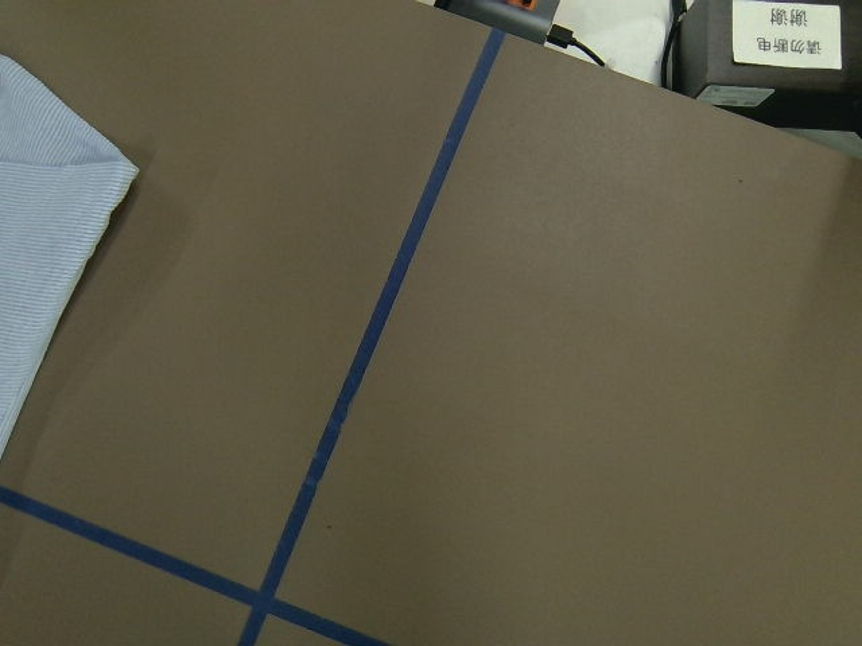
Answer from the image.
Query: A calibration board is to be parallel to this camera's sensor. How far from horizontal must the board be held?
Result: 6°.
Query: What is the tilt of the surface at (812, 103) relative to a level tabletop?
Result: 89°.
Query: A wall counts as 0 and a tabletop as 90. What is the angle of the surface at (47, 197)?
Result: 61°.
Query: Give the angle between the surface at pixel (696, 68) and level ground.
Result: 87°.
